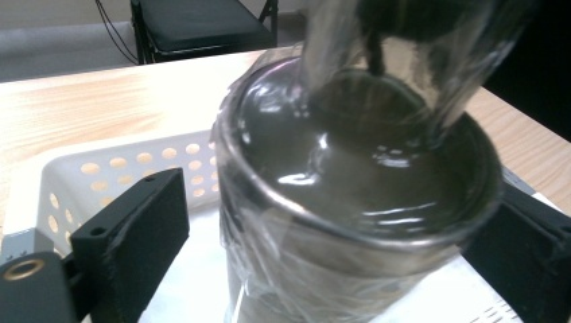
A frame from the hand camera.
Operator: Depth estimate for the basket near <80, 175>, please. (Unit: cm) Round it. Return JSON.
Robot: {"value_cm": 16}
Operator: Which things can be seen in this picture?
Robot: A dark rounded object in clear plastic wrap, a pale basket with holes, a wood-look table, a black chair and black gripper parts are in view.
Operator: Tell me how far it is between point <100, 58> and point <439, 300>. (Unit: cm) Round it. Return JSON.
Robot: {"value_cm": 150}
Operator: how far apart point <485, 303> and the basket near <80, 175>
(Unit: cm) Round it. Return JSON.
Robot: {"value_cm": 28}
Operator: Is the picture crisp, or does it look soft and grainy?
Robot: It looks somewhat soft and grainy, without crisp fine detail.
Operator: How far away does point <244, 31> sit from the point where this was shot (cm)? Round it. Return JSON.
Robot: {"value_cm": 91}
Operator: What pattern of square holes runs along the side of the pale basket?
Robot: The holes in the basket's side are round, not square.
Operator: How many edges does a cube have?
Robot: Twelve edges
